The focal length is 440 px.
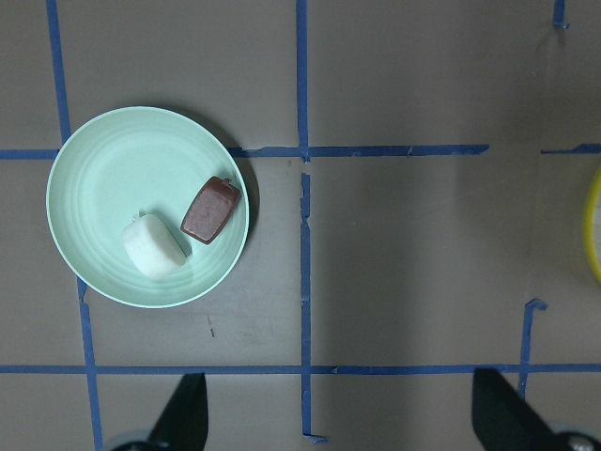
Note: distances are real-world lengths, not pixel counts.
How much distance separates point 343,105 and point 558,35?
0.215 meters

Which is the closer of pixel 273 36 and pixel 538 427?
pixel 538 427

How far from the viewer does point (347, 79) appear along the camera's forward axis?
42.7cm

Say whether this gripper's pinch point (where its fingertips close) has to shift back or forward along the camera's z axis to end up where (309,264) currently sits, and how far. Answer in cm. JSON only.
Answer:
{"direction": "forward", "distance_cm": 30.3}

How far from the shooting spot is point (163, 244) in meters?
0.427

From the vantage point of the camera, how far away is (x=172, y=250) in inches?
17.05

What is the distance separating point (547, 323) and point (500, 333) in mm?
51

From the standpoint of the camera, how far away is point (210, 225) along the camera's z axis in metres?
0.412

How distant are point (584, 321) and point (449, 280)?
0.156m

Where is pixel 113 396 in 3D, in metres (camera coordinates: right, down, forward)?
(-0.216, 0.192, 0.496)

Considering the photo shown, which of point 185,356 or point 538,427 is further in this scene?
point 185,356

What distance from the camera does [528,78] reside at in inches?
16.68

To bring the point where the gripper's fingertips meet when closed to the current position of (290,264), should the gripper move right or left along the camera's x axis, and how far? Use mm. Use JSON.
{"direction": "left", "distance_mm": 26}

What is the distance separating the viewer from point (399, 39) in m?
0.419

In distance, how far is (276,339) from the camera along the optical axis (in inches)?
18.90

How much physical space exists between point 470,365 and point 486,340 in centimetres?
3.4

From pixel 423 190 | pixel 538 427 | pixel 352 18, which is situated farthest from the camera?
pixel 423 190

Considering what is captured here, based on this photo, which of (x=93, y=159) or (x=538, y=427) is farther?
(x=93, y=159)

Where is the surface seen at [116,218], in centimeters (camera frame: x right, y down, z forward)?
(-19.3, -0.9, 45.3)

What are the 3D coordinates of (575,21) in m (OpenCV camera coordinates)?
(0.260, -0.197, 0.413)

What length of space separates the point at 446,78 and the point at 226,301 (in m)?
0.321

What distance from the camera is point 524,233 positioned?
453 mm

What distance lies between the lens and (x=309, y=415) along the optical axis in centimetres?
49.7

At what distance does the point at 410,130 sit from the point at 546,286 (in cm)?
22.2

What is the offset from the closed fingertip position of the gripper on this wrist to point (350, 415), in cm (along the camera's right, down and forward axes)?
(4.2, 15.7, 33.6)

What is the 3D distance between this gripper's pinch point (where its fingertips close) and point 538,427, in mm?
69

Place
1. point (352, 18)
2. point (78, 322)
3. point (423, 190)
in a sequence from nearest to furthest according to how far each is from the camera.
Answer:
point (352, 18) → point (423, 190) → point (78, 322)
